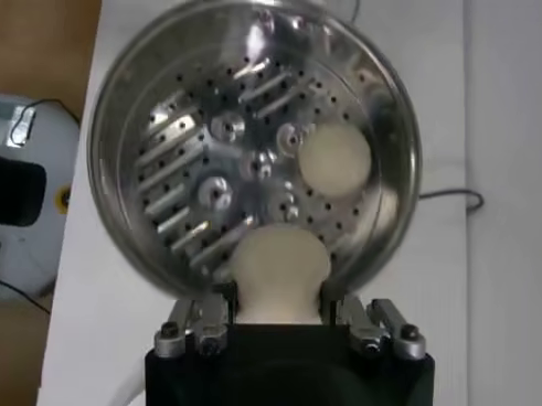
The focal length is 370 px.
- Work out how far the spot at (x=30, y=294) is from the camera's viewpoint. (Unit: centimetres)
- 96.8cm.
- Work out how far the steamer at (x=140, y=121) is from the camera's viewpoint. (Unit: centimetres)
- 37.6cm.
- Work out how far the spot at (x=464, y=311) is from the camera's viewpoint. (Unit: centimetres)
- 54.2cm.
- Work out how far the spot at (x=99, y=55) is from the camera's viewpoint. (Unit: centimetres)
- 53.4cm.
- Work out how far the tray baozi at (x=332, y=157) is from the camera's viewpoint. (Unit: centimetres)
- 36.3cm.
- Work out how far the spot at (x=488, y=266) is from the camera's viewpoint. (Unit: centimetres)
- 55.8cm.
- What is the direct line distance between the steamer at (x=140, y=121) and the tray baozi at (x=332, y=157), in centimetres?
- 20.0cm.
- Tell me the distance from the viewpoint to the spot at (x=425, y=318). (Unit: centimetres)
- 53.4cm.
